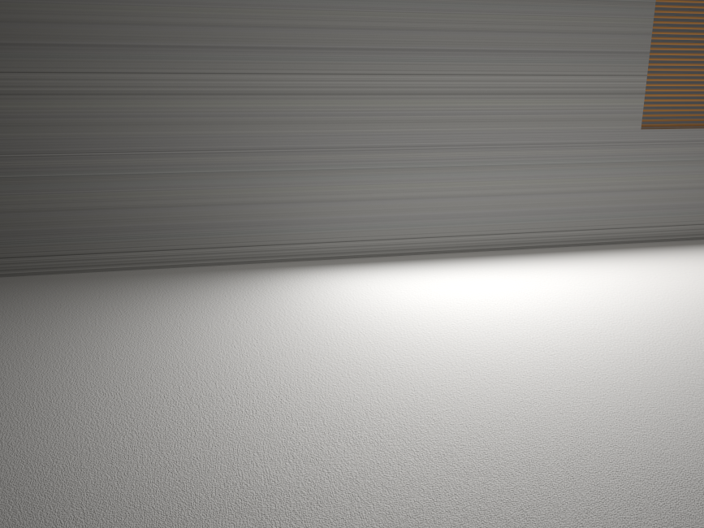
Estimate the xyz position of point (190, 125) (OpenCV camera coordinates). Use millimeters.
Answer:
(-777, -665, 3398)

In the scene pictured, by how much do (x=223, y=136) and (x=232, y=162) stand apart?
14 centimetres

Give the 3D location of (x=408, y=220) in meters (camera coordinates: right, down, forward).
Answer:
(0.30, -0.23, 3.82)

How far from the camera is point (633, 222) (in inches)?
163

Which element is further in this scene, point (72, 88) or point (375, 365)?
point (72, 88)

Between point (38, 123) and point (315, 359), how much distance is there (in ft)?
5.69

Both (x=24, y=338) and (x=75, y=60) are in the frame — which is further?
(x=75, y=60)

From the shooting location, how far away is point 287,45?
338 cm

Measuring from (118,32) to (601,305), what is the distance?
251 cm

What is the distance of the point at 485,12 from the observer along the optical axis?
3559 mm

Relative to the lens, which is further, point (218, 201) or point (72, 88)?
point (218, 201)

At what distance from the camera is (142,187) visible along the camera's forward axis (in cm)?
344

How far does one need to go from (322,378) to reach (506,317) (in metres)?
0.96

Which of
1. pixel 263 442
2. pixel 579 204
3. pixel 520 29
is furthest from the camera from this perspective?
pixel 579 204

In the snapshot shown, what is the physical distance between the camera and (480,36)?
3.59 m

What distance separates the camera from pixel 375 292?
3350mm

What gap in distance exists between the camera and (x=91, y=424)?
2226mm

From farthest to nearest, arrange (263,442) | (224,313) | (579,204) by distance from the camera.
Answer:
(579,204) → (224,313) → (263,442)

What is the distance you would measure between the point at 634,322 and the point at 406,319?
38.0 inches

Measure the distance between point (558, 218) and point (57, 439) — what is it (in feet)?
9.40

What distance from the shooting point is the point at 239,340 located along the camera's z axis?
111 inches

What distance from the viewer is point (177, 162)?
3.44m

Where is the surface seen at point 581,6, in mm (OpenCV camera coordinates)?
(1204, -1343, 3667)
